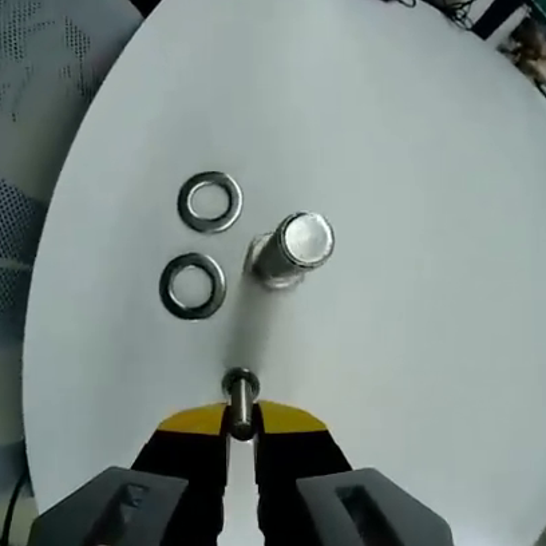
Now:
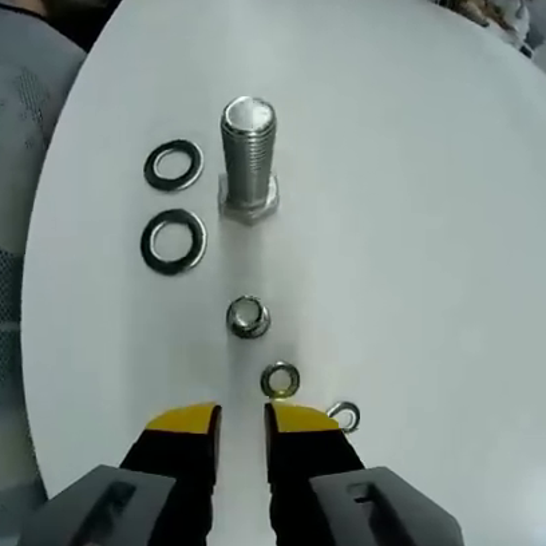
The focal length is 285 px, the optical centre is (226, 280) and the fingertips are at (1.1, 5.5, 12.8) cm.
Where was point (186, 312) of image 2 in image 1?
[189, 357]
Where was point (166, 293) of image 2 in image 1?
[174, 334]
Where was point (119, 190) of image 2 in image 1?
[148, 211]
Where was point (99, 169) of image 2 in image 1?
[131, 177]
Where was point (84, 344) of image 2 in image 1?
[87, 354]
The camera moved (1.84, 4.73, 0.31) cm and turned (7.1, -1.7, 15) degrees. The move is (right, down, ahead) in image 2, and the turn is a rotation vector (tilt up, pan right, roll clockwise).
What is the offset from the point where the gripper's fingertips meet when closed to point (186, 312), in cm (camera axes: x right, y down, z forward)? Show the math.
In image 1: (189, 357)
Lens distortion: small
Corrected for the turn = (189, 357) rotated by (-7.1, 1.7, -15) degrees = (223, 402)
Shift in y = 402 - 312 = 90 px
Pixels from centre = 402 - 280 = 122 px
Depth = (focal length * move down - pixels from centre * move ahead) / shift = (285 * 4.73 - 122 * 0.31) / 90 = (1348.05 - 37.82) / 90 = 1310.23 / 90 = 14.6 cm
Right of the camera = (x - centre x) * depth / focal length = (186 - 226) * 14.6 / 285 = -2.0 cm
Down from the camera = (y - centre y) * depth / focal length = (312 - 280) * 14.6 / 285 = 1.6 cm
From the fingertips = (right, down, depth) - fingertips = (-2.0, 1.6, 14.6) - (1.1, 5.5, 12.8) = (-3.1, -3.9, 1.8) cm
Is that point where the fingertips would close? no
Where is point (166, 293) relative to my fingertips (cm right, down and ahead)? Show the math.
In image 1: (174, 334)
Lens distortion: small
Corrected for the turn = (174, 334) rotated by (-7.1, 1.7, -15) degrees = (202, 382)
Shift in y = 382 - 293 = 89 px
Pixels from centre = 382 - 280 = 102 px
Depth = (focal length * move down - pixels from centre * move ahead) / shift = (285 * 4.73 - 102 * 0.31) / 89 = (1348.05 - 31.62) / 89 = 1316.43 / 89 = 14.8 cm
Right of the camera = (x - centre x) * depth / focal length = (166 - 226) * 14.8 / 285 = -3.1 cm
Down from the camera = (y - centre y) * depth / focal length = (293 - 280) * 14.8 / 285 = 0.7 cm
From the fingertips = (right, down, depth) - fingertips = (-3.1, 0.7, 14.8) - (1.1, 5.5, 12.8) = (-4.2, -4.8, 2.0) cm
Is that point where the fingertips would close? no
